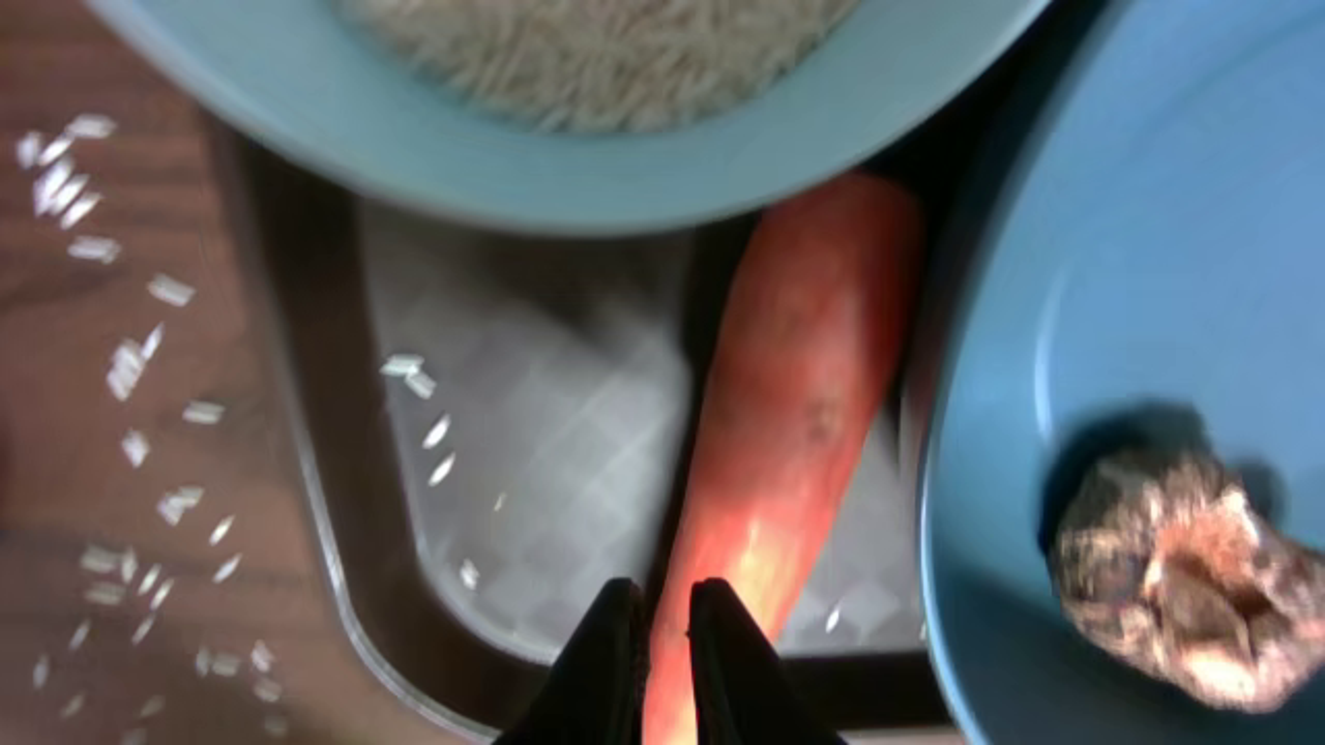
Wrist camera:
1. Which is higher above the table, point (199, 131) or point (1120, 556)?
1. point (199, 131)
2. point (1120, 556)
2. point (1120, 556)
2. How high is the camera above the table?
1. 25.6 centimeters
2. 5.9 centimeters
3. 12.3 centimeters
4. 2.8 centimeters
3. 12.3 centimeters
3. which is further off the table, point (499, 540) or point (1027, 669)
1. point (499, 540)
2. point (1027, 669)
2. point (1027, 669)
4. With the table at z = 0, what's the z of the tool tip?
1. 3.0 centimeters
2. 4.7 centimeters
2. 4.7 centimeters
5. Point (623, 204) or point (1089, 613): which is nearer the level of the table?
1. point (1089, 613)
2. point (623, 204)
1. point (1089, 613)
